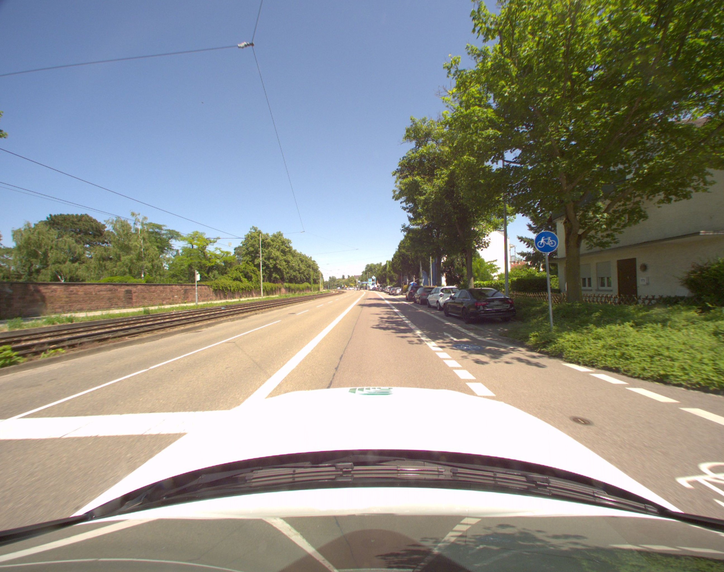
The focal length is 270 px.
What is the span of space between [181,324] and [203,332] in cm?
292

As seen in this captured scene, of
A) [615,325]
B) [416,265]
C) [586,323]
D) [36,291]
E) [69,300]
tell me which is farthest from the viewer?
[416,265]

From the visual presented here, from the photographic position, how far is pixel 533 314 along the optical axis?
424 inches

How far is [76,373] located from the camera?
218 inches

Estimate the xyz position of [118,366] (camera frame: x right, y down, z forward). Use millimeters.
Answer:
(-5448, 1775, 5935)

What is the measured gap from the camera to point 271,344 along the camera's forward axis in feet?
24.7

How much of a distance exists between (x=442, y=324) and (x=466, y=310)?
117 cm

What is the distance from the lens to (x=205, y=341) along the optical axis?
8650mm

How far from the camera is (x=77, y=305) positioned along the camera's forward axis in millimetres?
18652

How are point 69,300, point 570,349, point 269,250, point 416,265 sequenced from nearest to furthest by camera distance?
point 570,349
point 69,300
point 416,265
point 269,250

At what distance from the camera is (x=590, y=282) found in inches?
721

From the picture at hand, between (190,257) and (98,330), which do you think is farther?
(190,257)

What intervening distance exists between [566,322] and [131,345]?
13.3 metres

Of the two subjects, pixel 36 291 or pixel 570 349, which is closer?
pixel 570 349

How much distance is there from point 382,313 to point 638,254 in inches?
544

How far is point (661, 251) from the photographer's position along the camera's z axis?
508 inches

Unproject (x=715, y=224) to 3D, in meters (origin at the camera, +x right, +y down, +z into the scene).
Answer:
(13.62, -2.32, 10.60)

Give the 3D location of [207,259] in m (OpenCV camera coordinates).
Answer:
(-35.94, -5.61, 60.92)

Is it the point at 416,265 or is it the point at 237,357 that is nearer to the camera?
the point at 237,357

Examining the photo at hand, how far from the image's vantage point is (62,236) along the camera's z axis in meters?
48.5

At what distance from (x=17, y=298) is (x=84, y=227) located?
163 ft

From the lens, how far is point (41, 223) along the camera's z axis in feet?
137

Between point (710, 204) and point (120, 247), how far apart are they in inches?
2267
